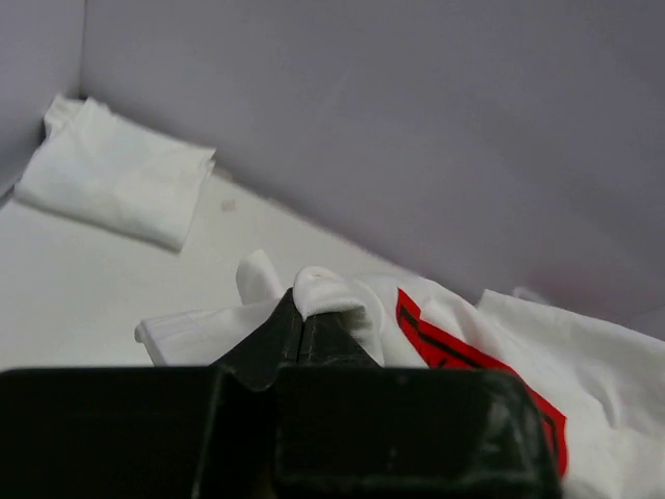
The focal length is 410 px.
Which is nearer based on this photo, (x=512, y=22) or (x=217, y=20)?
(x=512, y=22)

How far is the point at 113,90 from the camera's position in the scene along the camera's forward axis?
27.67 inches

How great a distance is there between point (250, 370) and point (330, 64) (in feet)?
2.001

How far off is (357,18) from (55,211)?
0.500m

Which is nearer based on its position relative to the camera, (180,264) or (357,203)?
(180,264)

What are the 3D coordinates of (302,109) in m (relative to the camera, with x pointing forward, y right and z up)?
(0.668, -0.036, 0.236)

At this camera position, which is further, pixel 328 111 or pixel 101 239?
pixel 328 111

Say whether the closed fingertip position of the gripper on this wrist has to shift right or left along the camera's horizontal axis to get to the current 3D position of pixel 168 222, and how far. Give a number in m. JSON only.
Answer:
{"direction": "left", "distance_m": 0.232}

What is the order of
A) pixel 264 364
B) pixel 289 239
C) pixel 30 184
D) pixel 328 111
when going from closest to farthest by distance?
pixel 264 364 < pixel 30 184 < pixel 328 111 < pixel 289 239

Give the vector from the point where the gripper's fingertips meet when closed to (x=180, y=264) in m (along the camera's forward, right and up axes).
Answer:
(0.483, -0.219, 0.000)

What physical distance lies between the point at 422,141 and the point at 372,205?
166 mm

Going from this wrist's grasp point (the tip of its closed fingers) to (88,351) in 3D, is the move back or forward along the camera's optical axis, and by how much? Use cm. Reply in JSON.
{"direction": "forward", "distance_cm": 35.6}

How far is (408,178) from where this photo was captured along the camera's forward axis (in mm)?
731

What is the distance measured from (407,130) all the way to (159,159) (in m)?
0.415

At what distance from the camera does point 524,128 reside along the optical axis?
2.051 feet

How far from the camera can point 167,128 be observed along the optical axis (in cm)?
74.2

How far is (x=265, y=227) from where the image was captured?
76.0 centimetres

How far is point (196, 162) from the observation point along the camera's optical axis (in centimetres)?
71.0

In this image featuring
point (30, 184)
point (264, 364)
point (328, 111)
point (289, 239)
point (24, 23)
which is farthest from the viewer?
point (289, 239)

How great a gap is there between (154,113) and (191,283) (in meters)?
0.327

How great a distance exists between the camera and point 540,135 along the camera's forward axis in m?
0.629

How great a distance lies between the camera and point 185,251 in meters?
0.649

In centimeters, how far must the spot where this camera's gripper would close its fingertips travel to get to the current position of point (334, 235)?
69.5

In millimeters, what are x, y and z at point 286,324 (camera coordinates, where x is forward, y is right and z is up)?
(107, -10, -19)

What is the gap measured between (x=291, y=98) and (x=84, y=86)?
371 mm

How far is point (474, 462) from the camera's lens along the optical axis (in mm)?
30

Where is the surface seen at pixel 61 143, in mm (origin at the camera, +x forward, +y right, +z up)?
(596, -388, 162)
